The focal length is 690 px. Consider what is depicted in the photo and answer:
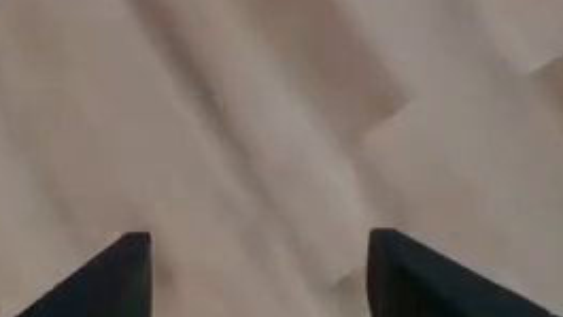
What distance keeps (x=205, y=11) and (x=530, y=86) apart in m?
0.15

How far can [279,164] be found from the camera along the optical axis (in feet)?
1.09

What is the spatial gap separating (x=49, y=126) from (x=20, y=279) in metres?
0.09

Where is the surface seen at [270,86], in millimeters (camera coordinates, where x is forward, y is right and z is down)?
(334, -6, -35)

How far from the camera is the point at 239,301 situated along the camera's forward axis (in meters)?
0.34

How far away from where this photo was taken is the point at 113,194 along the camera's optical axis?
1.167 ft

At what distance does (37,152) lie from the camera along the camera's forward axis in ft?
1.21

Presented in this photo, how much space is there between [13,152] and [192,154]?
109mm

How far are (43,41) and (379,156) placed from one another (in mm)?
192

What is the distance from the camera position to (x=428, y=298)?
0.279ft

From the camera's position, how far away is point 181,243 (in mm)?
346

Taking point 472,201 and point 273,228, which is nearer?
point 472,201

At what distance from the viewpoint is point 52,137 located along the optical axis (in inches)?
14.39

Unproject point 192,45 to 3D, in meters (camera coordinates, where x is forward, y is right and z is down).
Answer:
(0.344, -0.046, -0.057)

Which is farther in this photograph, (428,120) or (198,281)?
(198,281)

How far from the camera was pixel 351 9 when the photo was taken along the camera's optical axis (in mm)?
324

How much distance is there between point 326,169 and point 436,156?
0.163 feet

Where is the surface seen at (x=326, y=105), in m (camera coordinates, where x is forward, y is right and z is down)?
(0.327, 0.020, -0.025)

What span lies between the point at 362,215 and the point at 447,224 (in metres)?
0.04

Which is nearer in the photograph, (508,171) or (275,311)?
(508,171)

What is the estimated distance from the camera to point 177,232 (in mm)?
346
